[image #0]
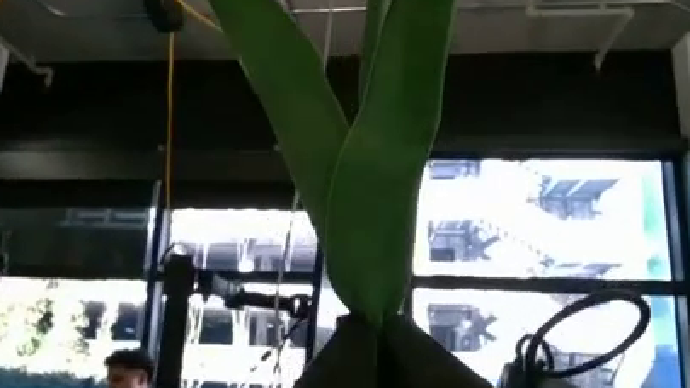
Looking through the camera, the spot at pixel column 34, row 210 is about 3.3 meters away.
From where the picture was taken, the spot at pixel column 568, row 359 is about 3.0 meters away.
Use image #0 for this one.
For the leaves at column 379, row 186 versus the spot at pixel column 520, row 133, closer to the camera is the leaves at column 379, row 186.
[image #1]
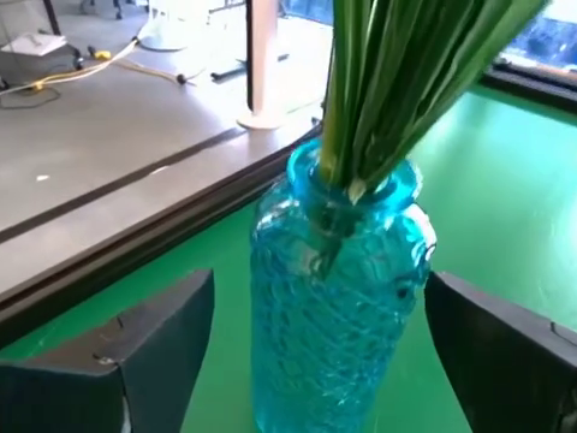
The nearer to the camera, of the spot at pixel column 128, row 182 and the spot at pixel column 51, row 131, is the spot at pixel column 128, row 182.
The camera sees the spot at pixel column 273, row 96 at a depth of 2.2 meters.
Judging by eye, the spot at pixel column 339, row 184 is 0.1 meters from the camera.
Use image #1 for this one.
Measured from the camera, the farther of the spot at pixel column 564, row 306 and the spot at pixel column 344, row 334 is the spot at pixel column 564, row 306.
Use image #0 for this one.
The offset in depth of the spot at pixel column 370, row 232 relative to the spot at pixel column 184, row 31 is -3.1 meters.
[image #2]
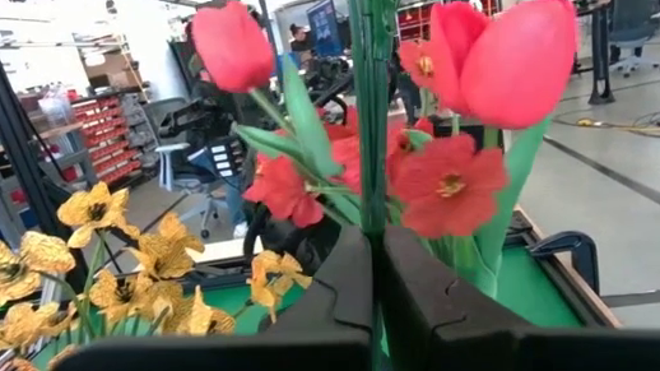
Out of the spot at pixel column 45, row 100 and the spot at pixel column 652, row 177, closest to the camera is the spot at pixel column 652, row 177.
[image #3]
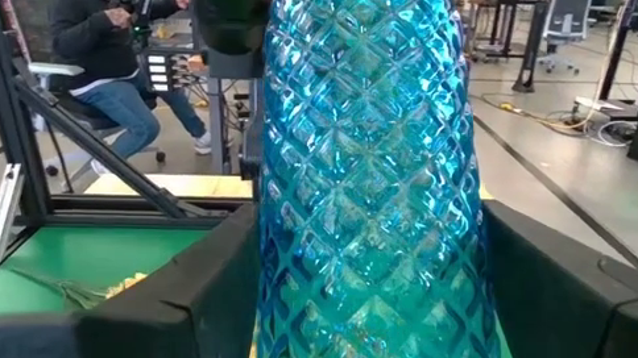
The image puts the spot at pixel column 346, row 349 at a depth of 0.1 meters.
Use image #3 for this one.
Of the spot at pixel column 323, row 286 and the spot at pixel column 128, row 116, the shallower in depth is the spot at pixel column 323, row 286.
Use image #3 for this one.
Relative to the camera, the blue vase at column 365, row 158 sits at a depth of 0.1 meters.
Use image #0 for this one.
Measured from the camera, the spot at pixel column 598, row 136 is 3.2 meters away.
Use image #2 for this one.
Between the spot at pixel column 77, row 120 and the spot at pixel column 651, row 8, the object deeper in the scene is the spot at pixel column 77, row 120.
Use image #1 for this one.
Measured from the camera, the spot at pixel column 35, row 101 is 2.3 meters away.
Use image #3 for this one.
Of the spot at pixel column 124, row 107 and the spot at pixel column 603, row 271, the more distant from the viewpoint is the spot at pixel column 124, row 107.
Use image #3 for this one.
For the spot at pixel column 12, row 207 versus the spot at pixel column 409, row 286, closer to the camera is the spot at pixel column 409, row 286.
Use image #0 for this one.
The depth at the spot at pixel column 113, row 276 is 3.2 meters.
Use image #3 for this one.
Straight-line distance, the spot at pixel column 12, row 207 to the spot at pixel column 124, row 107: 1.7 meters.
